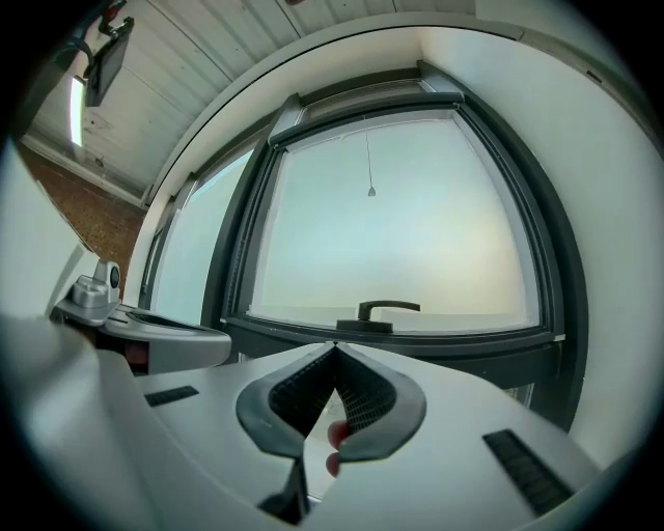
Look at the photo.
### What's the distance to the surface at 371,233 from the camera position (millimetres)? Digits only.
394

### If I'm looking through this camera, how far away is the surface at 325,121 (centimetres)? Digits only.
49.6

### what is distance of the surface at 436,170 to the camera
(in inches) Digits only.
14.8

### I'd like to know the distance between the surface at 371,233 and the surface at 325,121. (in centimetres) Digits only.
52.0

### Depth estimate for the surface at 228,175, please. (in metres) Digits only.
0.894

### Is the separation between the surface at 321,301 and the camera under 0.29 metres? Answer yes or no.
No.

